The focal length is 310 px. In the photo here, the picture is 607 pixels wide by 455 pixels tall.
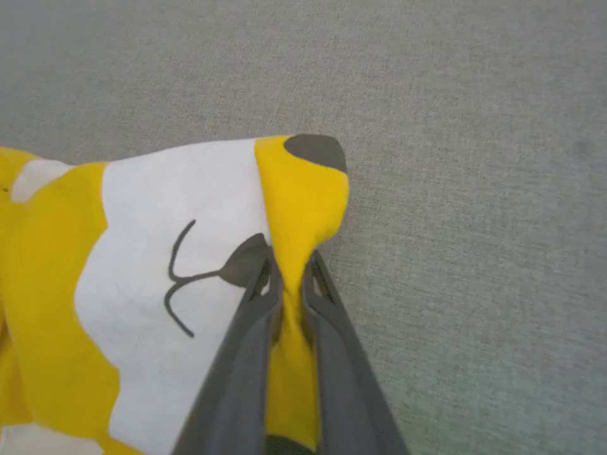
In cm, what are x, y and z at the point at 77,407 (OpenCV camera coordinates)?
(-8.8, 7.0, 11.3)

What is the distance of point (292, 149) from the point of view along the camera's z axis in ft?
0.373

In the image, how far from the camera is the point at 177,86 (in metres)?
0.197

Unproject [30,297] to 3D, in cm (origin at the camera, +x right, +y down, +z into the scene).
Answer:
(-10.5, 2.7, 11.0)

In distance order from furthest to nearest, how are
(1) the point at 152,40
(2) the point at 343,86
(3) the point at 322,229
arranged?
(1) the point at 152,40
(2) the point at 343,86
(3) the point at 322,229

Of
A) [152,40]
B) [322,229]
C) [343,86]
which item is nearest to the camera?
[322,229]

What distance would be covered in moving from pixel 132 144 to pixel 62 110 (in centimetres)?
8.1

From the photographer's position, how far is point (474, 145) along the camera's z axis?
0.151 meters

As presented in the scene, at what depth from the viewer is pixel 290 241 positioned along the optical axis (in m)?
0.097

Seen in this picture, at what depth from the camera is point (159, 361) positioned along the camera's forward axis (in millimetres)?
105

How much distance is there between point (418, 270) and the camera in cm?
13.3

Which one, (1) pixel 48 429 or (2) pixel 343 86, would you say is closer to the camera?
(1) pixel 48 429

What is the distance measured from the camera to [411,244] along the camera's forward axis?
137 mm

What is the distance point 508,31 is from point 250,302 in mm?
207

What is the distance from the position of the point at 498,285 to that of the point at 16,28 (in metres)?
0.464

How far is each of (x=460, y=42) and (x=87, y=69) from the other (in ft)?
0.844

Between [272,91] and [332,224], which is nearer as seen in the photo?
[332,224]

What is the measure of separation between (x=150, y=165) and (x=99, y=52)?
0.602 feet

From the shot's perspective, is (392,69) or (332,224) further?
(392,69)

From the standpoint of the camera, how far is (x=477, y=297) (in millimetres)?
127

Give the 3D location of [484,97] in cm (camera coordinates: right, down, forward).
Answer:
(9.0, -6.5, 16.1)

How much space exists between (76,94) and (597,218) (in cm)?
31.1

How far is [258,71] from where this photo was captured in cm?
19.2
